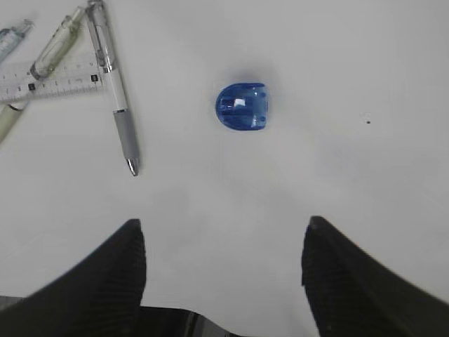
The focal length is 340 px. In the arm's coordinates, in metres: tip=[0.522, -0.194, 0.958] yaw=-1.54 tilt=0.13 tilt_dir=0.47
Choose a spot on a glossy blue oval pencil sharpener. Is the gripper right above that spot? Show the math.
Glossy blue oval pencil sharpener: pixel (242, 103)
Spot straight below the gripper: (229, 128)
Error right in the image ≈ 0.010 m
Error up in the image ≈ 0.019 m
Image right, in the arm's axes = (cos(yaw), sin(yaw)) = (cos(-1.54), sin(-1.54)) = (0.031, -1.000)
Image up, in the arm's axes = (-sin(yaw), cos(yaw)) = (1.000, 0.031)
Move = error right * image right + error up * image up = 0.010 * (0.031, -1.000) + 0.019 * (1.000, 0.031) = (0.019, -0.009) m
Goal = tip + move = (0.522, -0.194) + (0.019, -0.009) = (0.541, -0.203) m
Length of the move = sqrt(0.019^2 + (-0.009)^2) = 0.021 m
Lined up (within 0.02 m)? 0.021 >= 0.02, so no
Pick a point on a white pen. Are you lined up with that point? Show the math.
White pen: pixel (97, 22)
Spot straight below the gripper: (229, 128)
Error right in the image ≈ -0.101 m
Error up in the image ≈ 0.075 m
Image right, in the arm's axes = (cos(yaw), sin(yaw)) = (cos(-1.54), sin(-1.54)) = (0.031, -1.000)
Image up, in the arm's axes = (-sin(yaw), cos(yaw)) = (1.000, 0.031)
Move = error right * image right + error up * image up = -0.101 * (0.031, -1.000) + 0.075 * (1.000, 0.031) = (0.072, 0.103) m
Goal = tip + move = (0.522, -0.194) + (0.072, 0.103) = (0.594, -0.091) m
Length of the move = sqrt(0.072^2 + 0.103^2) = 0.126 m
Lined up (within 0.02 m)? 0.126 >= 0.02, so no
